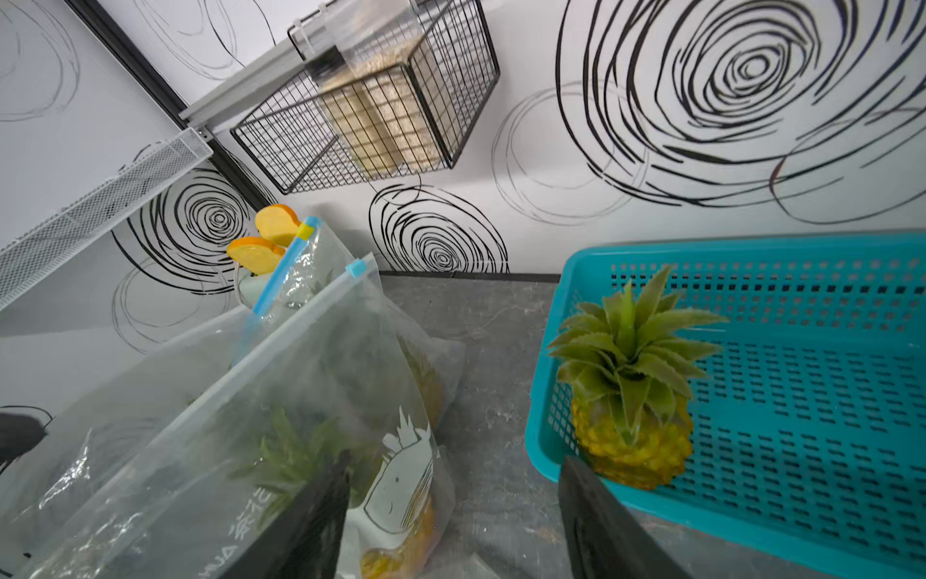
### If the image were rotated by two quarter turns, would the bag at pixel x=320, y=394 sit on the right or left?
right

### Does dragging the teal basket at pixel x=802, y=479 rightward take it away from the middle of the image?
yes

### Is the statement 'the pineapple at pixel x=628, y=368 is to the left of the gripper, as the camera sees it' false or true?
false

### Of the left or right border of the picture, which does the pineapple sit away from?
left

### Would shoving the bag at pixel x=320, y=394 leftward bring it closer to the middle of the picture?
no

